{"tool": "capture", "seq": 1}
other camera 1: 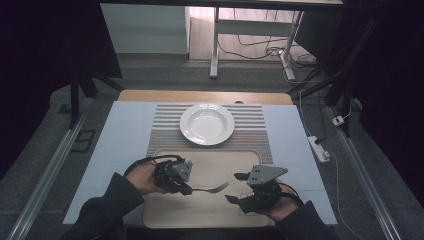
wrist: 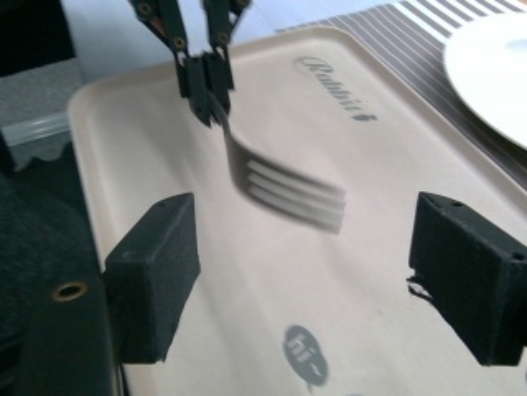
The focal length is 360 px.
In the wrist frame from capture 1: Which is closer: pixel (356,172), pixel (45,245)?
Pixel (45,245)

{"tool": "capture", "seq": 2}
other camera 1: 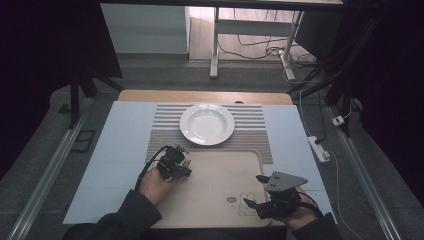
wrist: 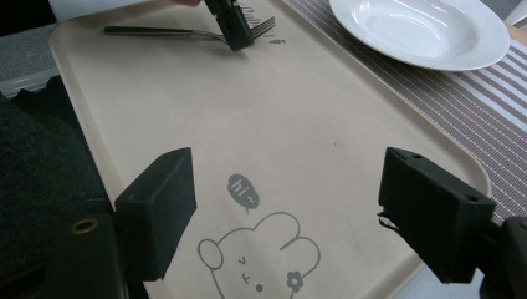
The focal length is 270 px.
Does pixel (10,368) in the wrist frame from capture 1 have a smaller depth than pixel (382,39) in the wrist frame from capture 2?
Yes

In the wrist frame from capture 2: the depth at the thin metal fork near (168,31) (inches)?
About 12.0 inches

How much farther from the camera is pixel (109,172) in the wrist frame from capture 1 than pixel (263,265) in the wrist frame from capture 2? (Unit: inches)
3.2 inches

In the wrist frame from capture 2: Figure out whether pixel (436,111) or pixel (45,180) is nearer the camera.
Pixel (45,180)

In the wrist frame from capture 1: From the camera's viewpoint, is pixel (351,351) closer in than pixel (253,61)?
Yes

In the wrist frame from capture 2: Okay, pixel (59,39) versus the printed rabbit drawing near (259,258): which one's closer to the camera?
The printed rabbit drawing near (259,258)

